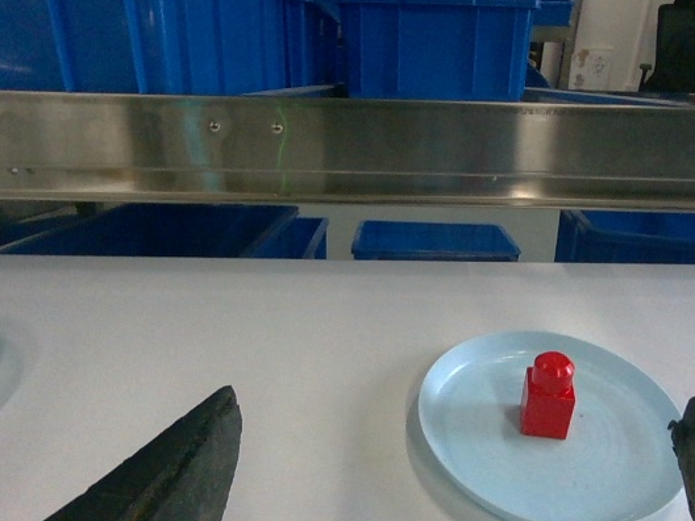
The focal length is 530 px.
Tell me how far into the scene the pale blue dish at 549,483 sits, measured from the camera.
About 13.0in.
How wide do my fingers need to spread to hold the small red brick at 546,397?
About 1.3in.
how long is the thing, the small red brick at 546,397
About 2.4in.
